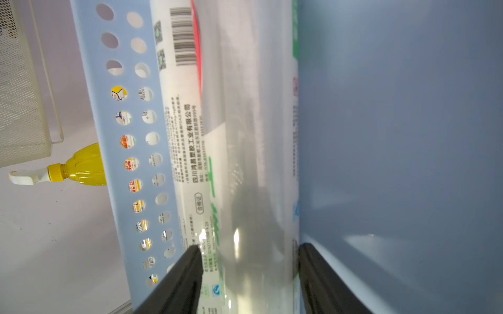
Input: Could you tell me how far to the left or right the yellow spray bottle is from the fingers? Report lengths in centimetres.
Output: 30.9 left
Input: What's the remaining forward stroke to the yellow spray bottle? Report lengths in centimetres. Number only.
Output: 21.5
